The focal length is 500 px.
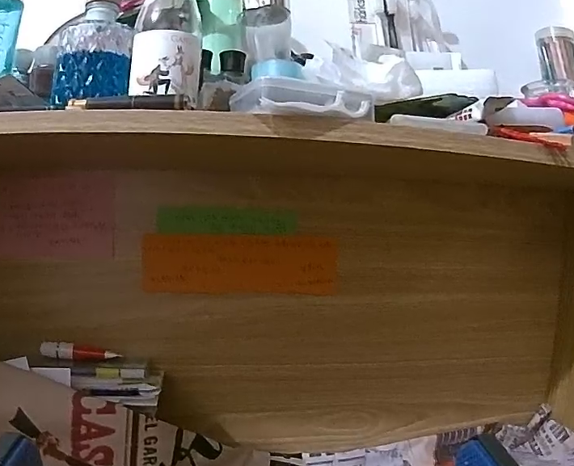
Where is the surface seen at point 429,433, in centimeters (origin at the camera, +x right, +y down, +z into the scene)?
(18.0, 24.2, 56.1)

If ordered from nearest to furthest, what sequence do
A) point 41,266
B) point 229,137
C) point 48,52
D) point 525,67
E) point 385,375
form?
point 229,137
point 48,52
point 41,266
point 385,375
point 525,67

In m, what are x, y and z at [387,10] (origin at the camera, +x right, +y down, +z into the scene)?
(0.110, -0.242, 0.492)

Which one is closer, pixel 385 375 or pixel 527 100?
pixel 527 100

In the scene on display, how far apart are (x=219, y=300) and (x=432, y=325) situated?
9.76 inches

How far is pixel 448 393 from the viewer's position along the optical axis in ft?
1.851

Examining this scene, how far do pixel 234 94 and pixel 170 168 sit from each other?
0.620ft

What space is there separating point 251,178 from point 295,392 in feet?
0.785

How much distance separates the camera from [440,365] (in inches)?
22.10

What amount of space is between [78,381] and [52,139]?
0.725 ft

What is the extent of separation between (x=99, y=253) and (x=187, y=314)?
0.113 meters

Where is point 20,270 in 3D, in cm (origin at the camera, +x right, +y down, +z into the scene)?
(-28.2, 3.4, 47.3)

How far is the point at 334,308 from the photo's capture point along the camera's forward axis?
537 millimetres

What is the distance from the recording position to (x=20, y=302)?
473mm

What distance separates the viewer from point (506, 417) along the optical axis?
1.901ft

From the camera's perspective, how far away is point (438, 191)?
556 mm

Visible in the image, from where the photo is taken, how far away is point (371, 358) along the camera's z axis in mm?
546

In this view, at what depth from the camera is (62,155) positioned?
0.387 meters

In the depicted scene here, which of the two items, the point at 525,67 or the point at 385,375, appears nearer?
the point at 385,375

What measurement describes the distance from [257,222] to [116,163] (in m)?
0.159

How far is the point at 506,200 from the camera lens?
572 millimetres

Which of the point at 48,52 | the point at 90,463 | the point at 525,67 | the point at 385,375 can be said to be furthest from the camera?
the point at 525,67

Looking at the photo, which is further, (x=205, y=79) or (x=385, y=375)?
(x=385, y=375)
